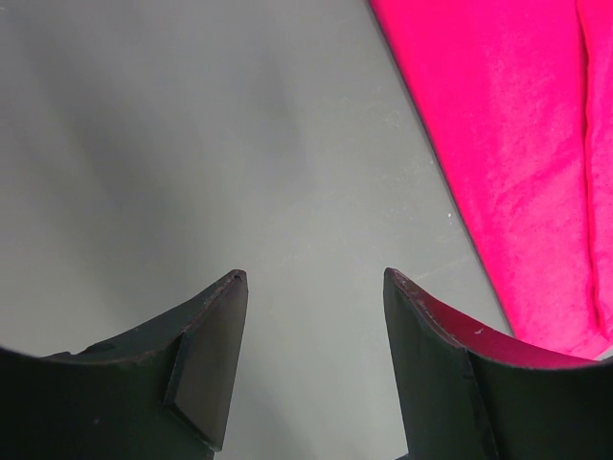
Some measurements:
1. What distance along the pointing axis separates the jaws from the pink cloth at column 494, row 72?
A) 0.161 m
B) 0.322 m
A)
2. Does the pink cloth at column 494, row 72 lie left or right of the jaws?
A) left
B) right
B)
